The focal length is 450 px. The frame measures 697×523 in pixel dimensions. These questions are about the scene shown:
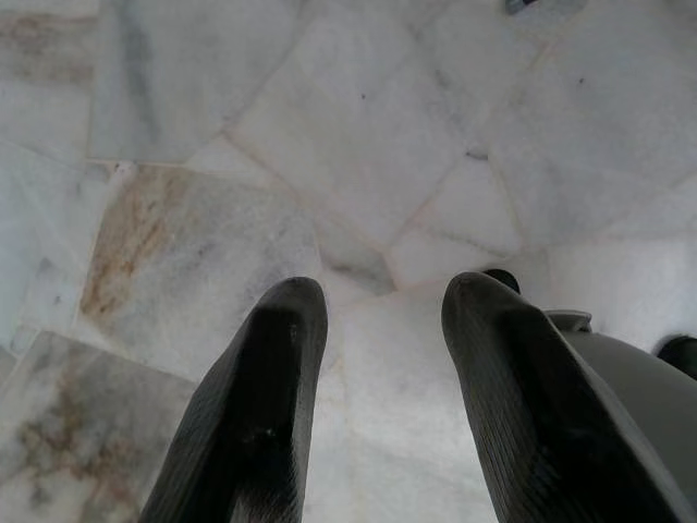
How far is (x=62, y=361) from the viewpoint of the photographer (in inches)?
29.77

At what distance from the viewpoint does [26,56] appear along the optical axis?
31.95 inches

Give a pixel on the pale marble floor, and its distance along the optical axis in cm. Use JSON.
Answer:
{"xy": [381, 131], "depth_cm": 66.7}

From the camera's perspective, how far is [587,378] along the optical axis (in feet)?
0.208

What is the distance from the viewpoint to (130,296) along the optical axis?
734 mm

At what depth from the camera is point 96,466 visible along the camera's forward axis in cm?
74.0

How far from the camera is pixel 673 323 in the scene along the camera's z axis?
1.978 ft

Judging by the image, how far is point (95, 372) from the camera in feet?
2.444

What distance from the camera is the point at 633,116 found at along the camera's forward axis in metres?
0.623

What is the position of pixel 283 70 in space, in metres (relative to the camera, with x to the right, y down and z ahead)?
(-0.111, -0.312, 0.709)

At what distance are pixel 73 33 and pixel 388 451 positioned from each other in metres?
0.914

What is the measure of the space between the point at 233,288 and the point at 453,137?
413mm

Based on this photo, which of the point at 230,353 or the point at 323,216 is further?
the point at 323,216

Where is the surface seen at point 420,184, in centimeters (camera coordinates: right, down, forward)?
(10.4, -11.5, 65.4)

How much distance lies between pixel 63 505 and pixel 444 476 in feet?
2.134

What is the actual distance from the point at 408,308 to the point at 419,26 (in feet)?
1.424

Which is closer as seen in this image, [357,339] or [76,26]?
[357,339]

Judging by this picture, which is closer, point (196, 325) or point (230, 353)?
point (230, 353)
